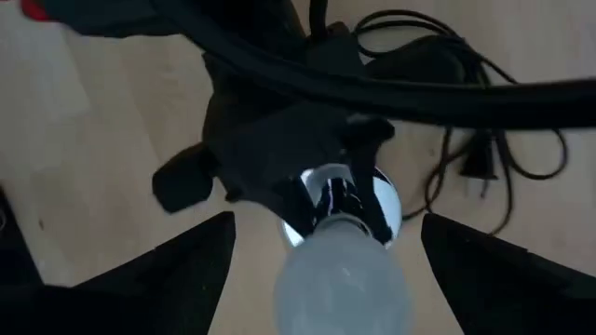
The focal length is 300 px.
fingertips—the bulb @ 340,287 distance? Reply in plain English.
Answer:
The bulb @ 340,287 sits 3.0 cm from the gripper's fingertips.
